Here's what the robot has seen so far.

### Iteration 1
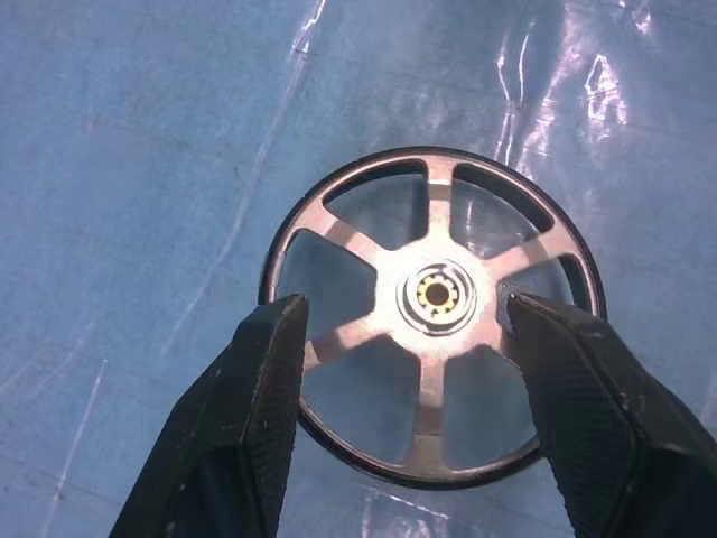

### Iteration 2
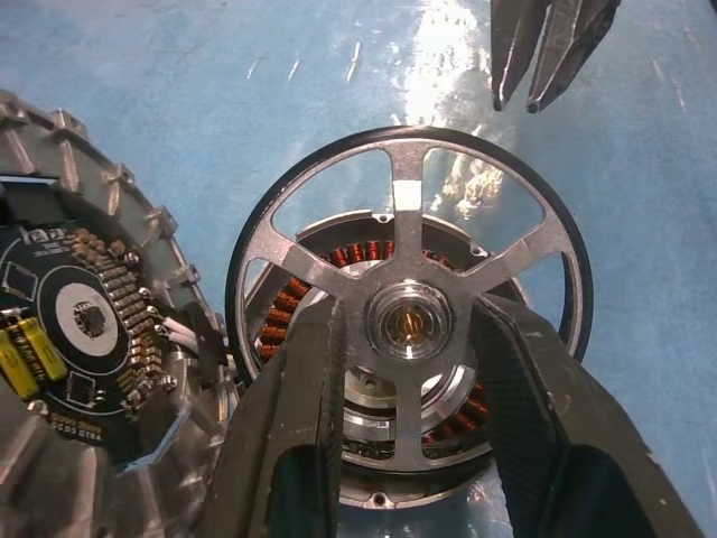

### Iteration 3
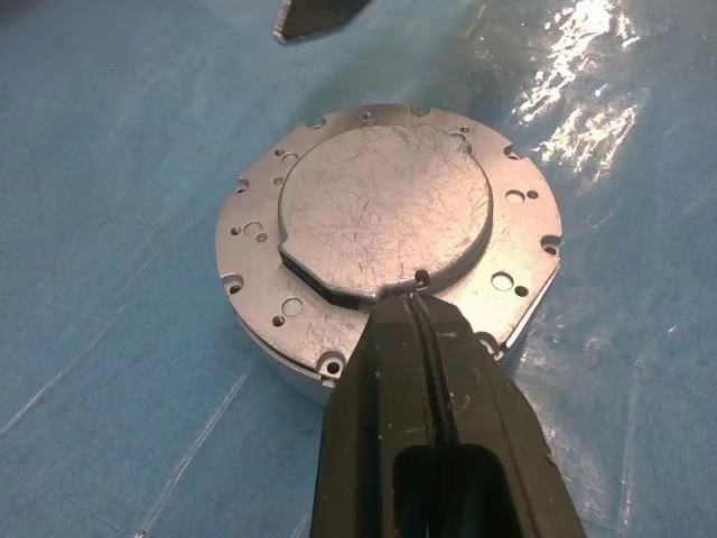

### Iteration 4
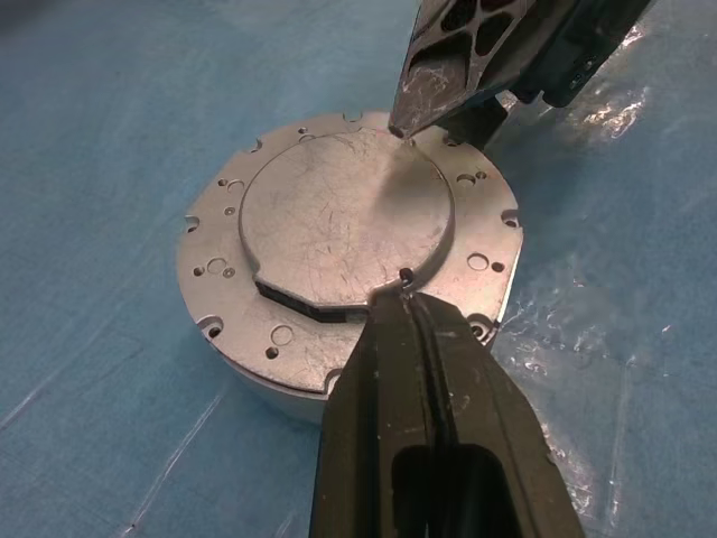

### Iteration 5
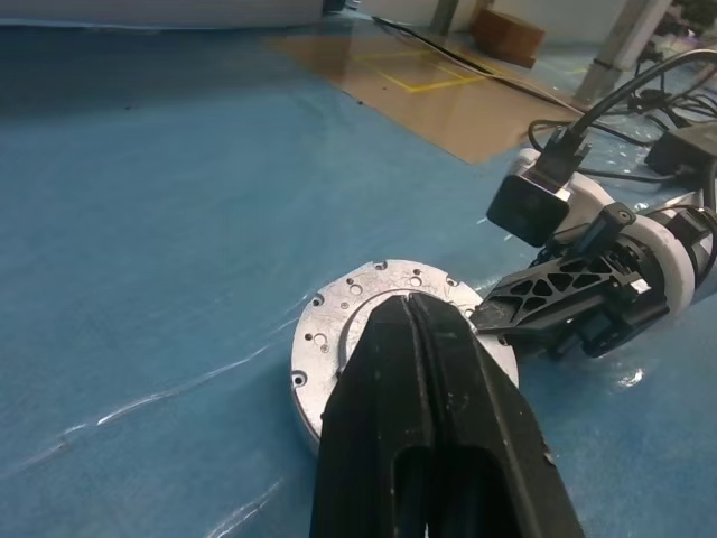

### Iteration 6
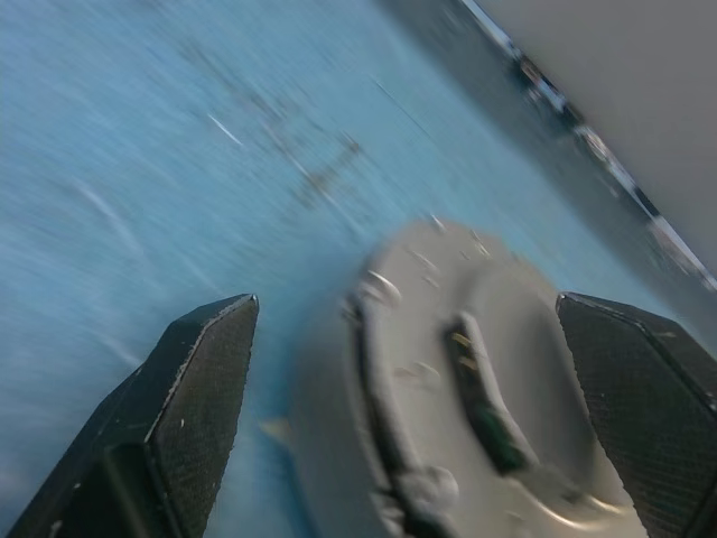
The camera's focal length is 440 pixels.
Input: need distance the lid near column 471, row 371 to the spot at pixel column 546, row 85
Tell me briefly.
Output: Estimated: 51.8 centimeters.
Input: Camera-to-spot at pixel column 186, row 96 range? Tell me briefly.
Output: 15.7 centimeters.
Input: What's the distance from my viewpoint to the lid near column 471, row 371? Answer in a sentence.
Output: That's 9.2 centimeters.
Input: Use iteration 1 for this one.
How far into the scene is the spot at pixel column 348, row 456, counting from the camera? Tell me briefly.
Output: 12.3 centimeters, roughly.
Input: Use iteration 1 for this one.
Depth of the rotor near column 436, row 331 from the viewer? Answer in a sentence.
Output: It's about 11.8 centimeters away.
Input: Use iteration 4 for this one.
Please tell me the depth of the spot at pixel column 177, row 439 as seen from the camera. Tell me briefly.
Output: Maybe 13.3 centimeters.
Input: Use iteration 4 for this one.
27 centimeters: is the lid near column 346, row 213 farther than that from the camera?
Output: Nope
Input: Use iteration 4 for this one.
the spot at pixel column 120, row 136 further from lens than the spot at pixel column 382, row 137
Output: Yep
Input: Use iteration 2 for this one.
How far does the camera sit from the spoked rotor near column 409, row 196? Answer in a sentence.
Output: It's 9.4 centimeters away.
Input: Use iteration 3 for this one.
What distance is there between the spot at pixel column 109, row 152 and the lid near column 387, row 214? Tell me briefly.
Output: Approximately 17.4 centimeters.
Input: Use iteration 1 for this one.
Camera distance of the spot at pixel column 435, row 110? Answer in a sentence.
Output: It's about 14.3 centimeters away.
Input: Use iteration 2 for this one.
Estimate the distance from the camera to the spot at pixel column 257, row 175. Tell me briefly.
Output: Somewhere near 21.9 centimeters.
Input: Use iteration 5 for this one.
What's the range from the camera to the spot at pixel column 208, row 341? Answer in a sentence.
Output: Its depth is about 21.8 centimeters.
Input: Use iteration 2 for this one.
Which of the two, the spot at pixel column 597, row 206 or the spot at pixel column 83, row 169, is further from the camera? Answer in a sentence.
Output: The spot at pixel column 597, row 206, it's more distant.
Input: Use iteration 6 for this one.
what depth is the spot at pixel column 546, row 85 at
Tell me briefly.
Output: Roughly 50.9 centimeters from the viewpoint.
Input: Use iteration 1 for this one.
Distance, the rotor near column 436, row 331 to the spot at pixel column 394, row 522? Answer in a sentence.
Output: They're about 6.5 centimeters apart.
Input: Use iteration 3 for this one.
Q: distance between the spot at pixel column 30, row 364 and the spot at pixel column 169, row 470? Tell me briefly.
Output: Straight line: 7.1 centimeters.
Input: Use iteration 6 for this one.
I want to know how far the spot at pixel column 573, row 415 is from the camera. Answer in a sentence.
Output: I'd say 9.7 centimeters.
